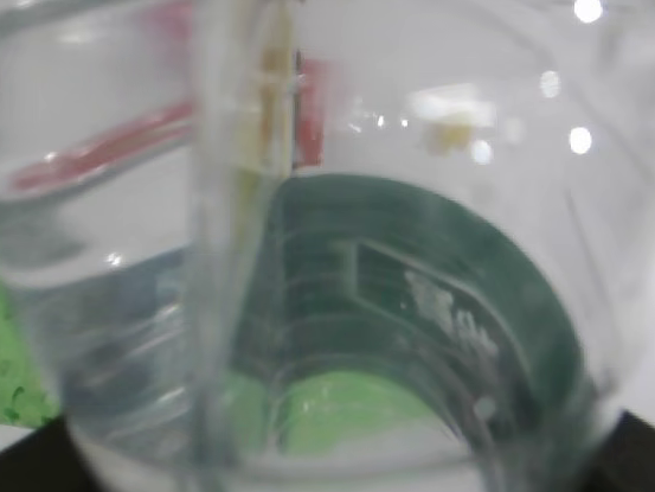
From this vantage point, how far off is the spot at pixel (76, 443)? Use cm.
8 cm.

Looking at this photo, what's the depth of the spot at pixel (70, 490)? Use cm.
7 cm.

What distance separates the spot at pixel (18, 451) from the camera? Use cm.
8 cm.

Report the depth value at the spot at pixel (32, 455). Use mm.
73 mm.

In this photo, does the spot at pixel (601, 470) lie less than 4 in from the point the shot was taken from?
Yep.

